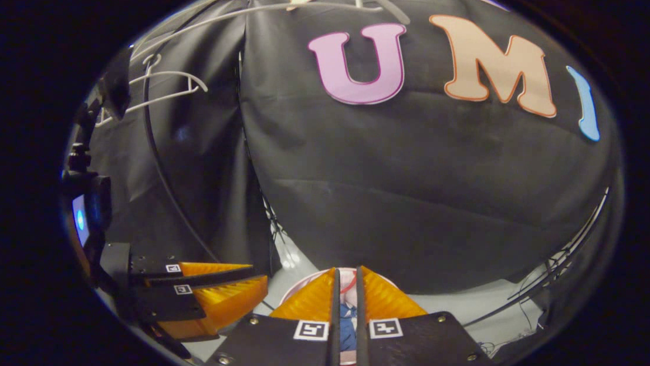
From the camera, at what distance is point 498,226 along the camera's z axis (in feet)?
1.262

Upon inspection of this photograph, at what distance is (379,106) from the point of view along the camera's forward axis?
0.434 metres

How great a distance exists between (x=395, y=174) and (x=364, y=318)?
0.479 m

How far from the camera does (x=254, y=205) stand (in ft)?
2.622

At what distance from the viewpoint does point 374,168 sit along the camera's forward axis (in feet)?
1.711

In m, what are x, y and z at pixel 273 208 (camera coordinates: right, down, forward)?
(-0.247, 0.135, 0.853)

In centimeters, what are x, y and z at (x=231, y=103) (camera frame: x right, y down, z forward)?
(-36.7, -34.9, 59.6)

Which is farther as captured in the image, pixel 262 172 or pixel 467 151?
pixel 262 172

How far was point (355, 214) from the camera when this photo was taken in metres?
0.630

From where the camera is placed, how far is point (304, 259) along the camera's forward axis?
1.059 meters

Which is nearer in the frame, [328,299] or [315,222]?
[328,299]

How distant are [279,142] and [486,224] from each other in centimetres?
76.2

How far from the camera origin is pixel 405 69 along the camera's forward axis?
0.349 metres

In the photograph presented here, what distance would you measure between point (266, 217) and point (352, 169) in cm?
55.1

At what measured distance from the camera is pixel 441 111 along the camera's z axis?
357 mm

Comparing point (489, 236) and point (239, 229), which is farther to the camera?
point (239, 229)

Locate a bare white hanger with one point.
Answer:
(165, 86)

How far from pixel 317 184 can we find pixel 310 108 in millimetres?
288

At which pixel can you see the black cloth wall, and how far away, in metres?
(415, 195), 0.492 metres
